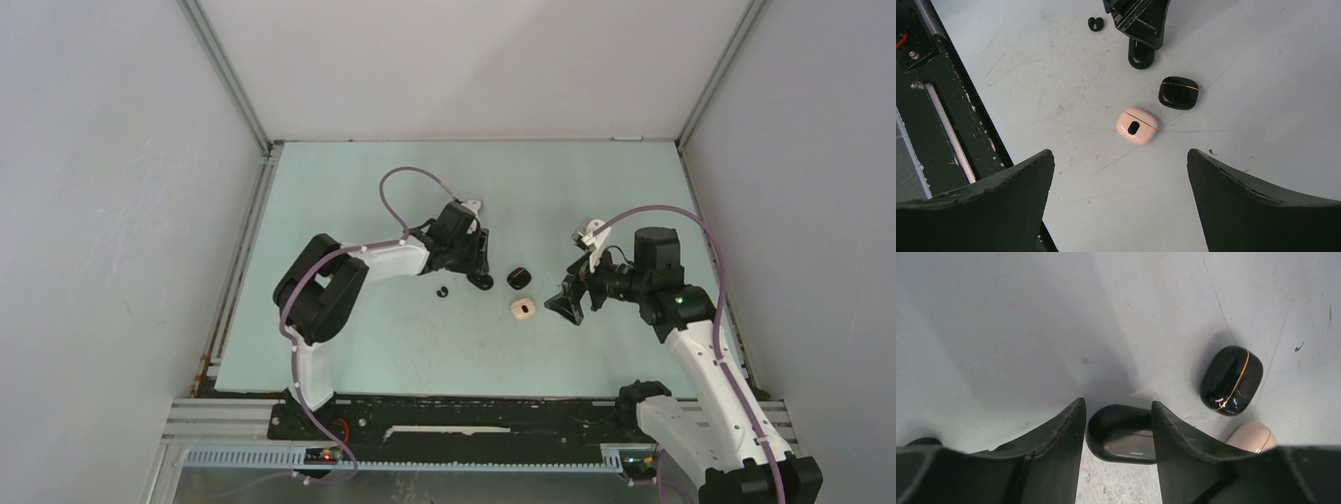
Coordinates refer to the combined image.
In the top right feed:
<question>Compute the lateral displacement of the plain black case @ (1141, 57) from the center of the fingertips. I need it in cm. Leave out the unit. Use signs: + is right.</question>
<answer>+3.2</answer>
<question>How much approach distance remains between the fingertips and the plain black case @ (1141, 57)? I need it in cm. Leave out the unit.</question>
<answer>20.4</answer>
